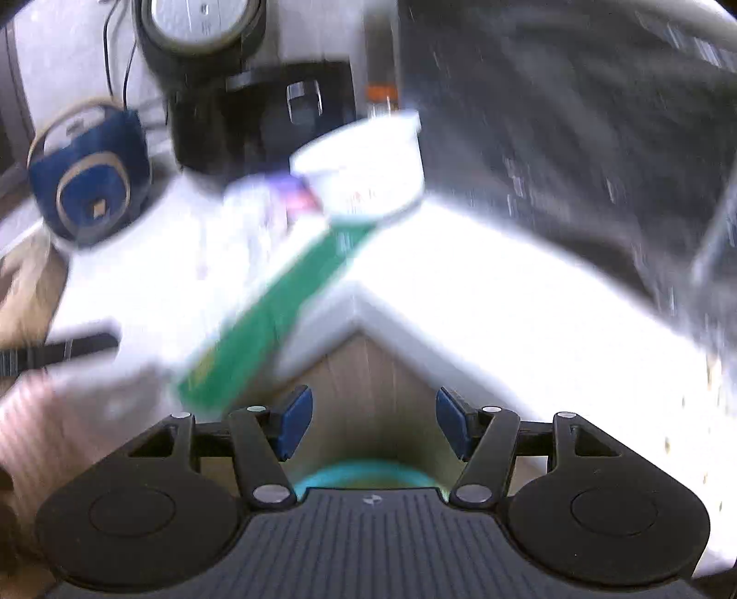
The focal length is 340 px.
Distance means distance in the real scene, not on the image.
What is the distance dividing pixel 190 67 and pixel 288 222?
1.437ft

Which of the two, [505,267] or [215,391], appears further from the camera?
[505,267]

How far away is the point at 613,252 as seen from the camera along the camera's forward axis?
0.270m

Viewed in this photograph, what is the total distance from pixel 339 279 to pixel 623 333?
276 mm

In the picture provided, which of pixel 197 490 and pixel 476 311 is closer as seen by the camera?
pixel 197 490

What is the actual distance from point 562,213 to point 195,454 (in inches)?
13.73

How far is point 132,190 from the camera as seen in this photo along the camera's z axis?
390mm

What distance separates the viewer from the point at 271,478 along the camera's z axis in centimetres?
6.1

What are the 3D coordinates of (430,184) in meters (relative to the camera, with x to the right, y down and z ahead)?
(0.072, -0.158, 0.400)

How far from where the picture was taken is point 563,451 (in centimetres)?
6.5

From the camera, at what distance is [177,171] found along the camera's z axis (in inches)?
22.99

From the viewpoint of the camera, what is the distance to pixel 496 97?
10.70 inches

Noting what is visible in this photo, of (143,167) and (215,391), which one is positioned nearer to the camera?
(215,391)

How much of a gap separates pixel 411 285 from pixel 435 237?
0.082 meters

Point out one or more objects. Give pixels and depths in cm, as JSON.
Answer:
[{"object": "green packet", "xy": [272, 318], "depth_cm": 27.5}, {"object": "white bench", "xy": [484, 295], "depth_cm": 29.8}]

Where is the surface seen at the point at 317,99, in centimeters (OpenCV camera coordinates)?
(-7.1, -27.2, 37.6)

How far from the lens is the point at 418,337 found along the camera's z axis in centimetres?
28.2

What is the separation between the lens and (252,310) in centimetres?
27.6
